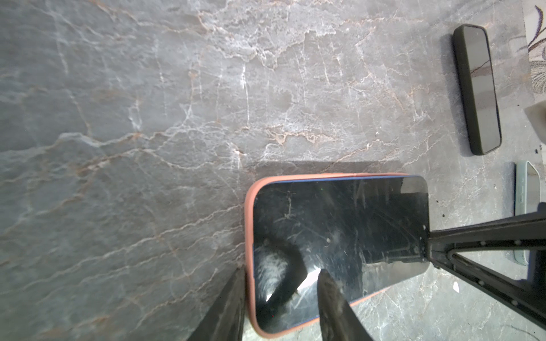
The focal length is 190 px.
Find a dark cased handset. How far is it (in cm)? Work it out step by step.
Position in the image: (478, 88)
Endpoints: (468, 24), (486, 153)
Size in the image = √((486 − 468)² + (153 − 24)²) = 130 px
True size ≈ 15.1 cm
Distance from the camera = focal length × true size / size in the image = 190 × 15.1 / 130 = 22.1 cm
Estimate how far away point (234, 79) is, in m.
0.10
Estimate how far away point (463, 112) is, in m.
0.23
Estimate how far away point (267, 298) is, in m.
0.09
